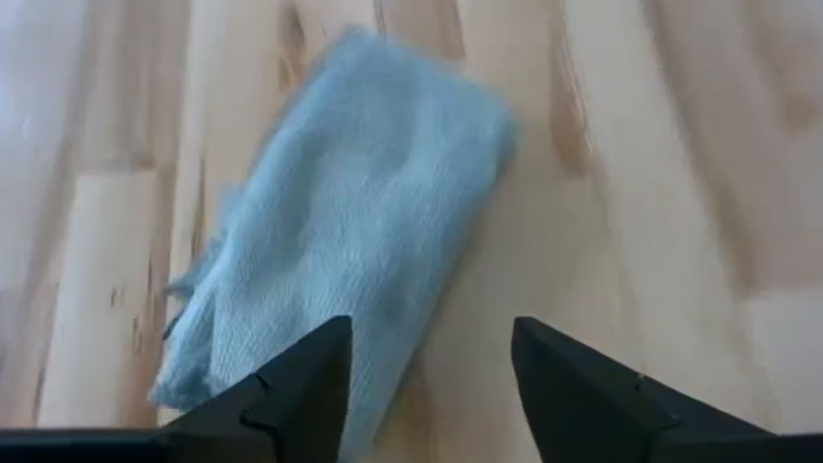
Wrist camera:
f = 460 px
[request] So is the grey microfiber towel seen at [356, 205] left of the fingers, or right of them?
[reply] left
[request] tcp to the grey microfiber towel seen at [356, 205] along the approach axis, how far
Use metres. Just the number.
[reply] 0.078
